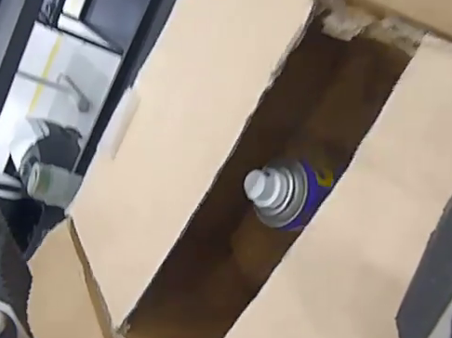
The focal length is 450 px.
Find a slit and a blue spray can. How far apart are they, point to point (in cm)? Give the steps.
Slit: pixel (239, 271), depth ~ 39.6 cm
Blue spray can: pixel (285, 189), depth ~ 25.8 cm
Offset in the image plane ~ 8.6 cm
Depth offset = 39.6 - 25.8 = 13.8 cm
Total distance = sqrt(offset in the image plane**2 + depth offset**2) = sqrt(8.6**2 + 13.8**2) = 16.3 cm
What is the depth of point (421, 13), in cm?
15.7
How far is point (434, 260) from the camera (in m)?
0.09
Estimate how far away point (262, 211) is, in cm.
26.5
